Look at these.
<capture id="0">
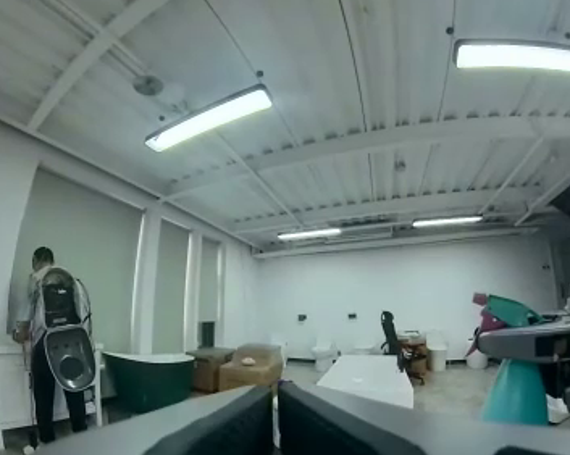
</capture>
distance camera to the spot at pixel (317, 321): 459 cm
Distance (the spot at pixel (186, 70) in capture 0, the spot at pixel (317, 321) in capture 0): 449 cm
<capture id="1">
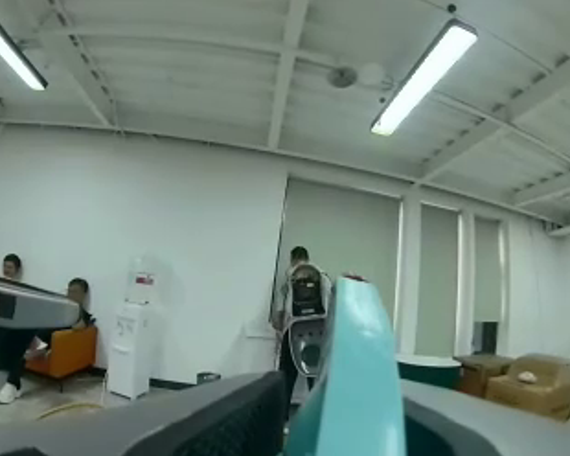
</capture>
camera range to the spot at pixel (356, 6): 143 cm
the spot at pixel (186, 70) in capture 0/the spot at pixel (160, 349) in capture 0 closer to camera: the spot at pixel (186, 70) in capture 0
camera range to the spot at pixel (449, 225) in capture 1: 338 cm
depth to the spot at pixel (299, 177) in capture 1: 323 cm
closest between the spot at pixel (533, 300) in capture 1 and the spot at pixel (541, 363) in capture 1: the spot at pixel (541, 363) in capture 1
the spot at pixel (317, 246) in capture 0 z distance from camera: 485 cm
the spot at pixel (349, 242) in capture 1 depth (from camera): 319 cm
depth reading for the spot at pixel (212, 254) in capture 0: 439 cm
